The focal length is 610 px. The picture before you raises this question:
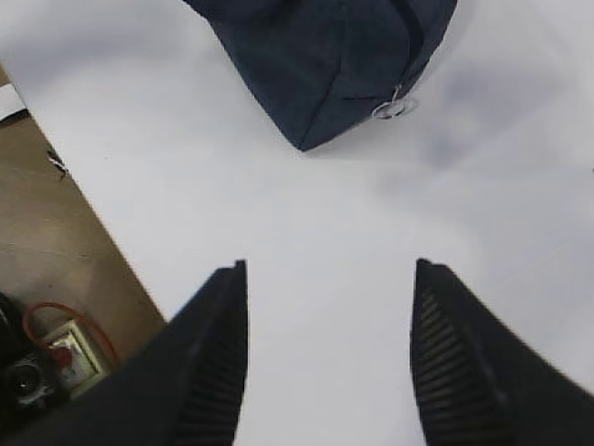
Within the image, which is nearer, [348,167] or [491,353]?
[491,353]

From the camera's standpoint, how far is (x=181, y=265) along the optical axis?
1.565ft

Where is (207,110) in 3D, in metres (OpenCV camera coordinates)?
(-0.076, -0.096, 0.519)

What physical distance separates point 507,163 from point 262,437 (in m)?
0.318

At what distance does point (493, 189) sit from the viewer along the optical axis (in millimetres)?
544

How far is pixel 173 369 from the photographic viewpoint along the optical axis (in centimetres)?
8.4

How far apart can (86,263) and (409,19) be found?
100.2 centimetres

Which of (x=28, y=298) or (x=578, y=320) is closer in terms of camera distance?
(x=578, y=320)

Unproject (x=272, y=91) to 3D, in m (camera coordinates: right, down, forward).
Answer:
(-0.020, -0.104, 0.481)

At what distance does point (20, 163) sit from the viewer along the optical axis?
1.261 metres

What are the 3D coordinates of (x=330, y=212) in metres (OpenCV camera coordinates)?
(0.028, -0.009, 0.511)

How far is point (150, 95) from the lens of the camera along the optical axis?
51.4 centimetres

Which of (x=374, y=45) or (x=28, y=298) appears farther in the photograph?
(x=28, y=298)

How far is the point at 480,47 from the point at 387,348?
1.025ft

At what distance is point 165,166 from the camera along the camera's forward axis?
0.498 meters

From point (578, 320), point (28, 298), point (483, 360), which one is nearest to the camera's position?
point (483, 360)

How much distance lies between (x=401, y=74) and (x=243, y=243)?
18.4 cm

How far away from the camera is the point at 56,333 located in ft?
3.890

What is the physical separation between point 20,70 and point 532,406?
51.5 centimetres

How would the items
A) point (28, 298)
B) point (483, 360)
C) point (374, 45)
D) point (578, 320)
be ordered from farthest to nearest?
point (28, 298) > point (578, 320) > point (374, 45) > point (483, 360)

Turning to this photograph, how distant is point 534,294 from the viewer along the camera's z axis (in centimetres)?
52.0

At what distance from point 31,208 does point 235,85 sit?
853 millimetres

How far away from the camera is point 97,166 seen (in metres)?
0.488
